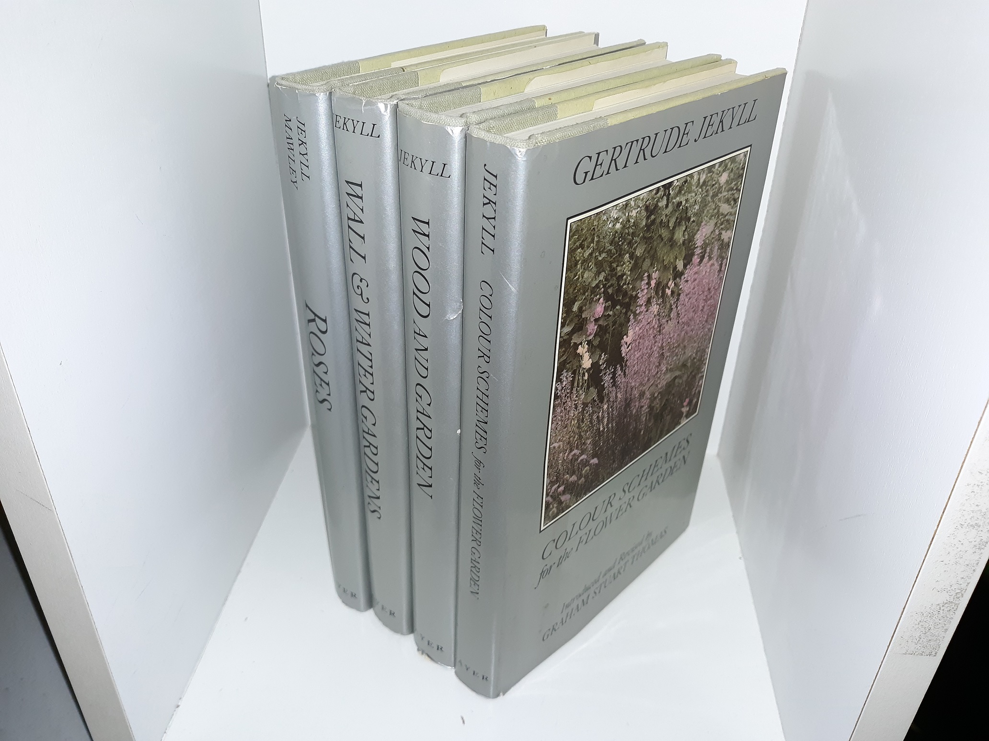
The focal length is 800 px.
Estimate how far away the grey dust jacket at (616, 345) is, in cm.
30.7
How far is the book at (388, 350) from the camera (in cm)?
33.7
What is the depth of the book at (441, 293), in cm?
32.2
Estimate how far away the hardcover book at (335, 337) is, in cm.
34.7
